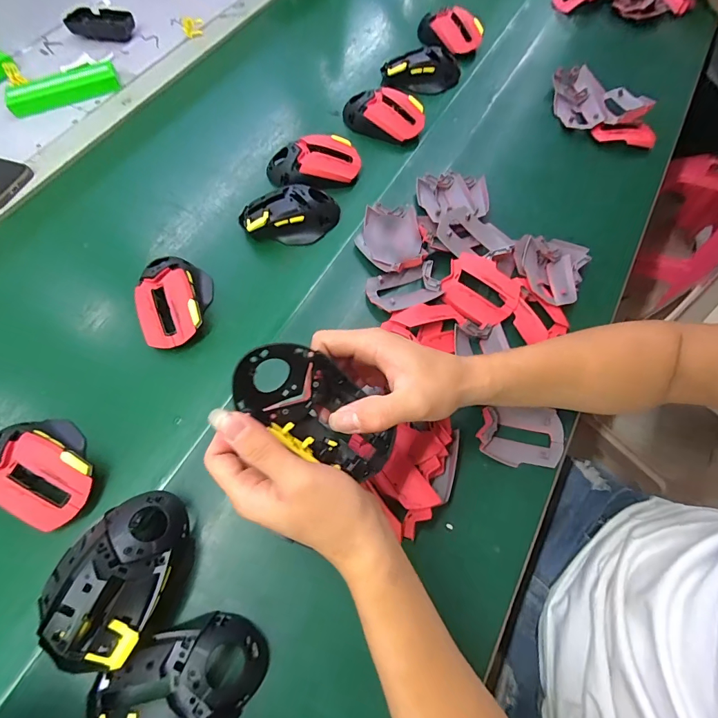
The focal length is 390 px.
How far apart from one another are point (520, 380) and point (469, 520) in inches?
5.25

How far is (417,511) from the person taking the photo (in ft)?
1.03

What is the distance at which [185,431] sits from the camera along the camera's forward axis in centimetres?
37.1

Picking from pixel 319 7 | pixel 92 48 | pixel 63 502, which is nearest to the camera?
pixel 63 502

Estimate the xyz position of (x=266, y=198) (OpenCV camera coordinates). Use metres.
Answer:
(-0.109, -0.190, 0.459)

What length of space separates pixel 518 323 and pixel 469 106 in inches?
13.33

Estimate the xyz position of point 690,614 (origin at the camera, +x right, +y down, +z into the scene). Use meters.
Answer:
(0.252, 0.194, 0.296)

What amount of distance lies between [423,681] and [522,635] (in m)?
0.20

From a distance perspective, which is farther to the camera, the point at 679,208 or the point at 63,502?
the point at 679,208

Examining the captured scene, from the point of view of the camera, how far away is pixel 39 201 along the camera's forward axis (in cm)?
48.4

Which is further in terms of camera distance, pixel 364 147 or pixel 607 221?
pixel 364 147

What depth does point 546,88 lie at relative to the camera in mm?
562

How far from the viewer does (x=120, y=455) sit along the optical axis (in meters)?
0.36

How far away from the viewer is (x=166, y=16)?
26.15 inches

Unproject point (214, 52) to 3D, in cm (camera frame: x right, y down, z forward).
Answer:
(-23.5, -49.8, 63.1)

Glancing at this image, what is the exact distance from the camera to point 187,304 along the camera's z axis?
1.286ft

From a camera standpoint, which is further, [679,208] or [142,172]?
[679,208]

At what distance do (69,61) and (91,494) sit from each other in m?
0.68

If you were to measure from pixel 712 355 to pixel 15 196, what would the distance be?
0.76 m

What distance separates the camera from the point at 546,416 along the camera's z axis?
36.8 cm

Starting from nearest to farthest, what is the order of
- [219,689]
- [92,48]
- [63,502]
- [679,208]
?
[219,689] → [63,502] → [92,48] → [679,208]

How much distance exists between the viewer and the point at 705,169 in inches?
34.42

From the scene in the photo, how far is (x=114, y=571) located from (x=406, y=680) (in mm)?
209
